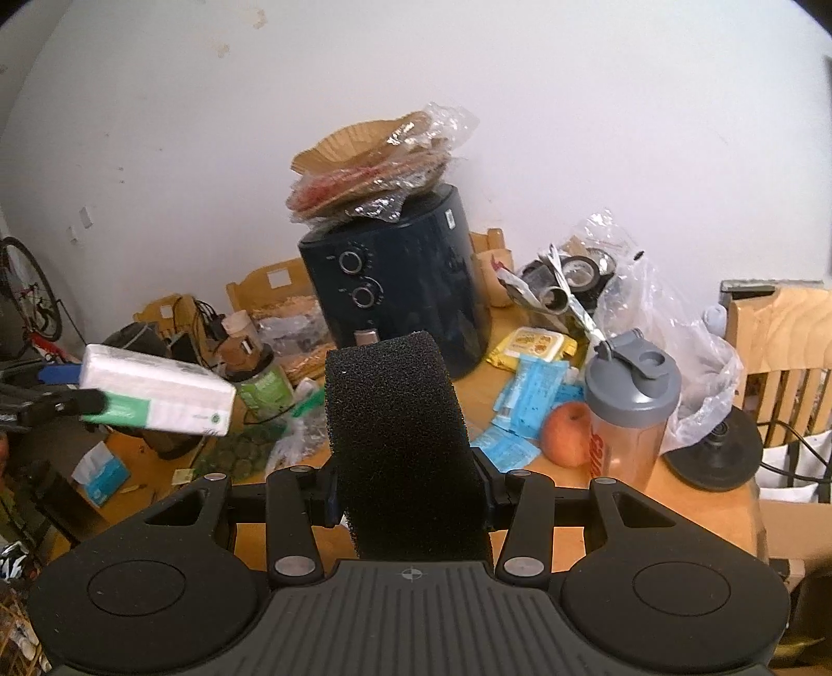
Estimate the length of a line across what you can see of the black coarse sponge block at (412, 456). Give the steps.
Real span ≈ 4.1 cm
Endpoints: (337, 473), (468, 445)
Apparent span = √((468 − 337)² + (473 − 445)²) = 134 px
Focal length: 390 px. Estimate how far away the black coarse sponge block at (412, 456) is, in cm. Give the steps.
Distance = focal length × real span ÷ apparent span = 390 × 4.1 ÷ 134 = 11.9 cm
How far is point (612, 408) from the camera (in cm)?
27.5
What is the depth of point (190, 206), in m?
0.954
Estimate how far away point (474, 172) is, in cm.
72.5
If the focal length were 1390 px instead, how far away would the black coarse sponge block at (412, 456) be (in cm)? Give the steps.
Distance = focal length × real span ÷ apparent span = 1390 × 4.1 ÷ 134 = 42.5 cm
